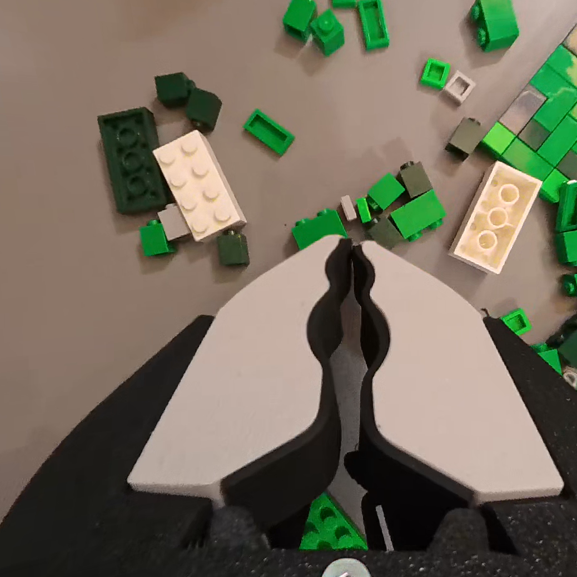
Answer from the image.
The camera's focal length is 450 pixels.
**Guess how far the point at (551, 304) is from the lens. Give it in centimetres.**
Around 14.1 cm

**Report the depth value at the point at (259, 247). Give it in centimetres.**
Around 15.6 cm

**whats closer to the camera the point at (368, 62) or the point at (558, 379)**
The point at (558, 379)

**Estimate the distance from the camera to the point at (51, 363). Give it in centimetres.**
Around 16.9 cm

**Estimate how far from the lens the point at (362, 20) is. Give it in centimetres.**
Around 14.5 cm

